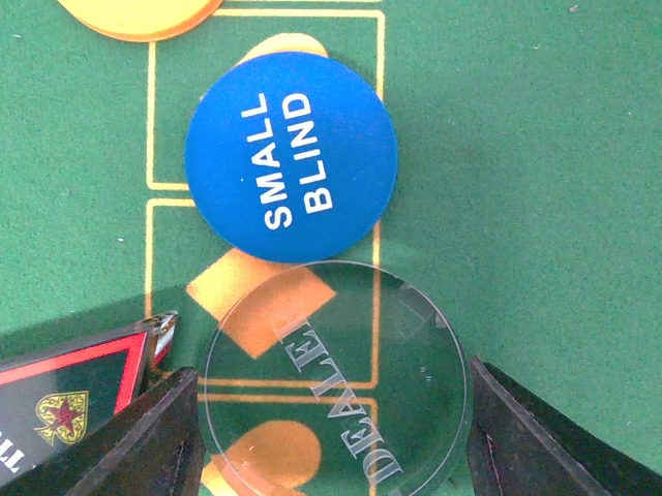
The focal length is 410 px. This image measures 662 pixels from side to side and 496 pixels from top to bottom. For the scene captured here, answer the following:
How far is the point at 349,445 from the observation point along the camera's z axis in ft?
0.312

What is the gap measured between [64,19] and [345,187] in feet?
0.259

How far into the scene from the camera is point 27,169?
0.097 m

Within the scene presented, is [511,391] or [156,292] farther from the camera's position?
[156,292]

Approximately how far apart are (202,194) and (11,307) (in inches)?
2.18

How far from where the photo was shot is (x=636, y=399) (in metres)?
0.094

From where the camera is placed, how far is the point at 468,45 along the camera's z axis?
9.4cm

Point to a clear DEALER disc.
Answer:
(336,377)

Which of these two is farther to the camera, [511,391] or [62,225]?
[62,225]

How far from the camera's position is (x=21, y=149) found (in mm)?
97

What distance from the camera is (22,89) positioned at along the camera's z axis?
0.096 metres

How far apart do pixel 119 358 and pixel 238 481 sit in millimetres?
40

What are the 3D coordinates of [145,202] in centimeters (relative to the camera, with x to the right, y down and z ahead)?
(-4.5, -1.1, 9.6)

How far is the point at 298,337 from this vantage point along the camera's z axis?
0.096 m

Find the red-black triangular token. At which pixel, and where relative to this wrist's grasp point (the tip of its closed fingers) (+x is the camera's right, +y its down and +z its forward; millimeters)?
(72, 397), offset (-57, -1, -9)

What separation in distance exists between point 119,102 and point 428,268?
0.274ft

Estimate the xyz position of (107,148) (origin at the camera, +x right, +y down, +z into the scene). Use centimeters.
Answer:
(-5.4, -2.4, 9.6)

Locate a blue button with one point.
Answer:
[292,155]

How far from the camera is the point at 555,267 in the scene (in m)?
0.094
